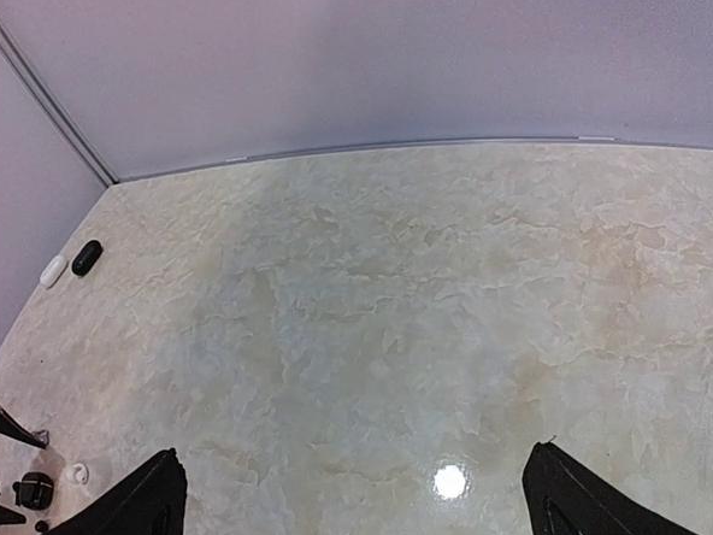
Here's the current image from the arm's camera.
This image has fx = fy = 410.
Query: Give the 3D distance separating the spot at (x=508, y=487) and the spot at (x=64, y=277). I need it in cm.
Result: About 71.5 cm, straight-line.
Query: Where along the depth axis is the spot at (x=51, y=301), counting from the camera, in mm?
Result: 558 mm.
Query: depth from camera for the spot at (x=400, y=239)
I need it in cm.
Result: I'd estimate 38.3 cm.
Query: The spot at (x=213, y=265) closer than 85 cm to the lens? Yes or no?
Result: Yes.
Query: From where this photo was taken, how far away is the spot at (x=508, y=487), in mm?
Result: Roughly 220 mm from the viewpoint.
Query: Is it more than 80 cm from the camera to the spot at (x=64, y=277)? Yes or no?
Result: No.
